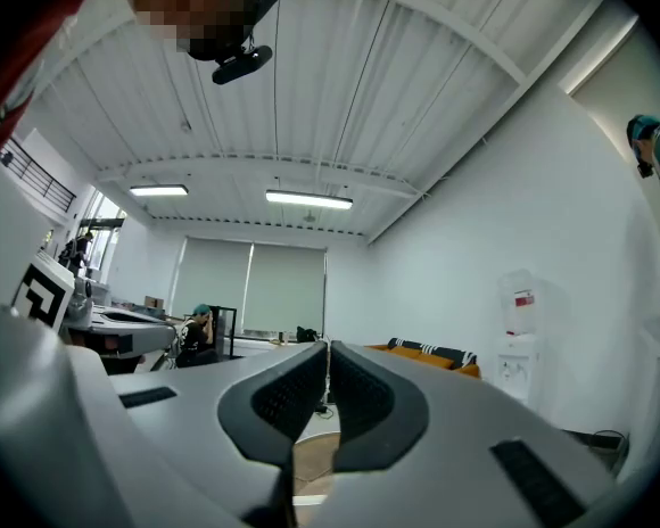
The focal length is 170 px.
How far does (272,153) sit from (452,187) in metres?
2.249

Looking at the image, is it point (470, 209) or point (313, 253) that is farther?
point (313, 253)

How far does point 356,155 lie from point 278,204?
1.714m

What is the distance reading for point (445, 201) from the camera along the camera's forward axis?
183.5cm

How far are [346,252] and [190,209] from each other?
3.687 meters

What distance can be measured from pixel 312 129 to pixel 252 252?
2.982 metres

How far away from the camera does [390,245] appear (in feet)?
10.194

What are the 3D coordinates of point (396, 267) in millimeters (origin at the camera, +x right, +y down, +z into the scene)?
(1157, 72, 2876)

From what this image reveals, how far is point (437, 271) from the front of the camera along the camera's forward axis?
1949mm

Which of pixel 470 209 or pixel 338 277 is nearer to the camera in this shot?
pixel 470 209

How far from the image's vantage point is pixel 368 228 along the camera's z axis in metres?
3.678

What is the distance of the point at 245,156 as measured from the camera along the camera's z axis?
6.238 ft

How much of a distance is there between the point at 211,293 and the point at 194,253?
3.622ft

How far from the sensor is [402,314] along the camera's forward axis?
2.570 metres

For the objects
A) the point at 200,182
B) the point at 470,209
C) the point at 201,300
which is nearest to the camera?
the point at 470,209

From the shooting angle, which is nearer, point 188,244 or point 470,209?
point 470,209

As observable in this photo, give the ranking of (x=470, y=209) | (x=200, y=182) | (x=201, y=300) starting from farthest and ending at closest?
(x=201, y=300)
(x=200, y=182)
(x=470, y=209)

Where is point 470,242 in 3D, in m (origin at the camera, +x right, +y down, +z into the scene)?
(1.456, -0.213, 1.484)

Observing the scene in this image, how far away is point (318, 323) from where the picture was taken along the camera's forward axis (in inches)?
141.57

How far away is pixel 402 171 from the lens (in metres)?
2.019

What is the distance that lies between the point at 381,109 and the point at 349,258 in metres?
2.963

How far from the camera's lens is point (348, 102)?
4.116ft

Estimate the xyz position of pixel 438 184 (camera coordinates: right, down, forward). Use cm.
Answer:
(143.7, -104.3, 192.9)
